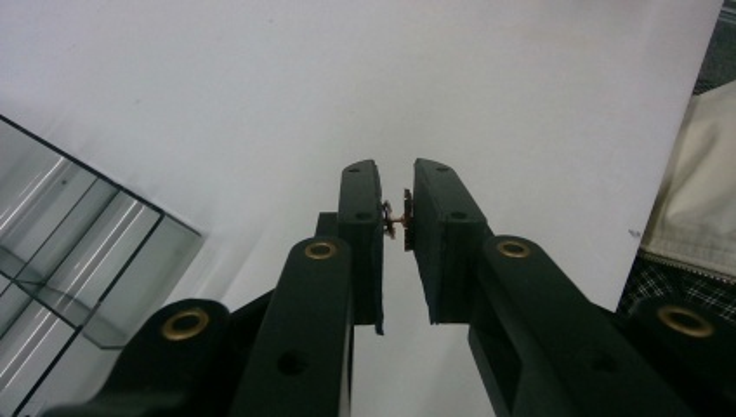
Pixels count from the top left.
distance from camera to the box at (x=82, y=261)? 0.202 m.
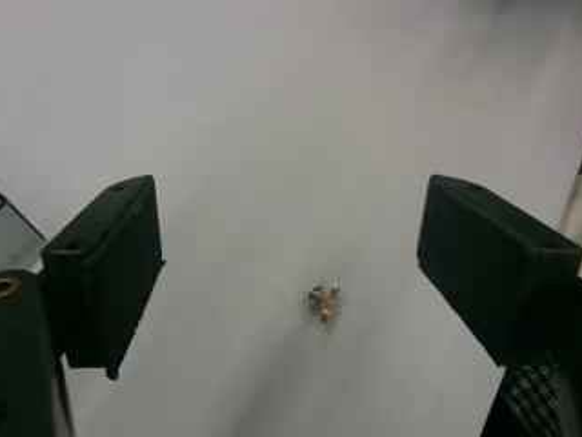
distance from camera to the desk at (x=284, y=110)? 0.230 m.
